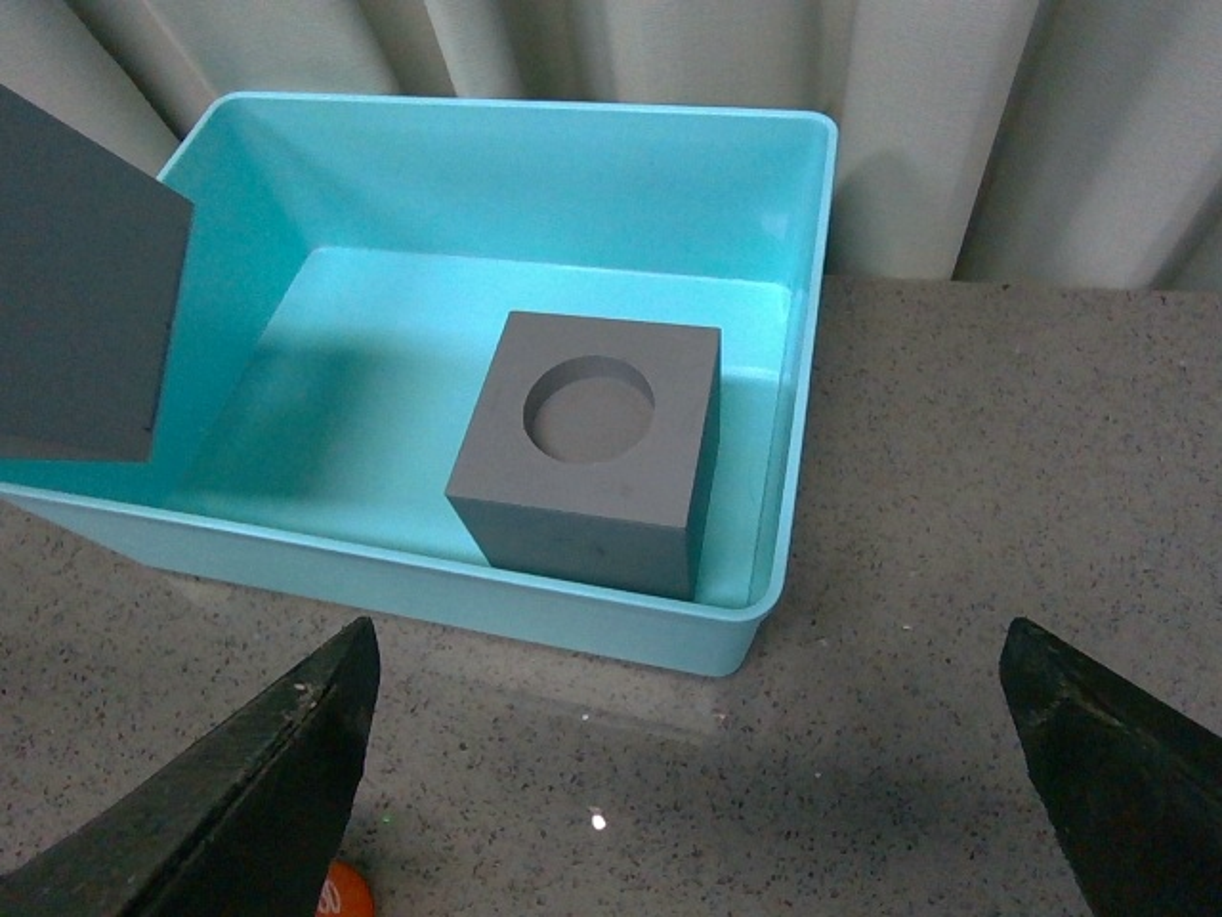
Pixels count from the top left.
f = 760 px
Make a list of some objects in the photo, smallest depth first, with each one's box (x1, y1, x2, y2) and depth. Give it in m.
- gray block: [447, 311, 720, 600]; 0.291 m
- light blue plastic bin: [0, 94, 836, 674]; 0.468 m

